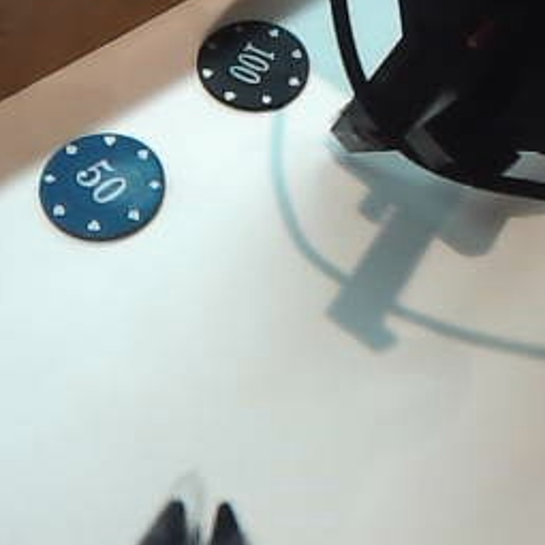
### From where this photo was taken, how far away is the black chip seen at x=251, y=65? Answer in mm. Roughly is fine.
333

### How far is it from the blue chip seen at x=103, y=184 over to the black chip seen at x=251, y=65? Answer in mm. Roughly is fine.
68

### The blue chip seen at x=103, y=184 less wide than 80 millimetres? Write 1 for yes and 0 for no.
1

